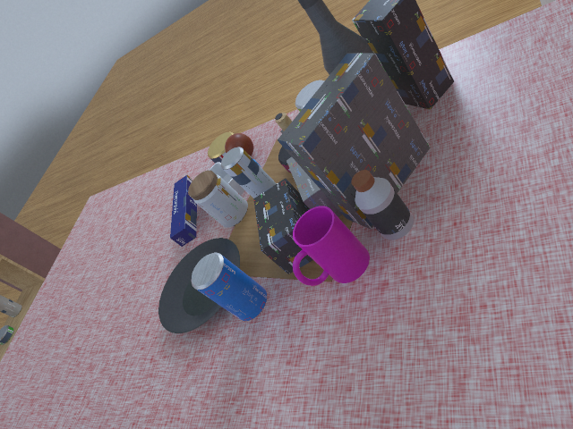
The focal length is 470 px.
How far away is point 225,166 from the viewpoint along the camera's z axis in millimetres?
868

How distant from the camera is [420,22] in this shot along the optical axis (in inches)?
29.82

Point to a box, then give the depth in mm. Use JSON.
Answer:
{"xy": [405, 50], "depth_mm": 761}

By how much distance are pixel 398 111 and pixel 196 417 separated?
1.863 feet

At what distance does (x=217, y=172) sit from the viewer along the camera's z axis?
3.639 feet

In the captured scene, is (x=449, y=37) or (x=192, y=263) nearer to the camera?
(x=192, y=263)

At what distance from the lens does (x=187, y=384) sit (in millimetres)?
792

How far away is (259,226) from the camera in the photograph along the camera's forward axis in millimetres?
793

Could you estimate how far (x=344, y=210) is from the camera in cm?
75.9

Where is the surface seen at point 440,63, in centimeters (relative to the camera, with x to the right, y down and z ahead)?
(26.5, -26.1, 81.0)

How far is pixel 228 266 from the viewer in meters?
0.736

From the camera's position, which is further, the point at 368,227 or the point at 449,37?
the point at 449,37

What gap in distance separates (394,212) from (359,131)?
0.416 feet

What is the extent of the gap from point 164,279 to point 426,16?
2317 millimetres

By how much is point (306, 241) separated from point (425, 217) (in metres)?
0.182

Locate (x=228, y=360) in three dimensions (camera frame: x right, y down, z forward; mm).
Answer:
(-94, 238, 769)

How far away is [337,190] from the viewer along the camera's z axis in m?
0.690

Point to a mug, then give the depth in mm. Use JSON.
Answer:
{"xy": [330, 248], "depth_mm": 659}
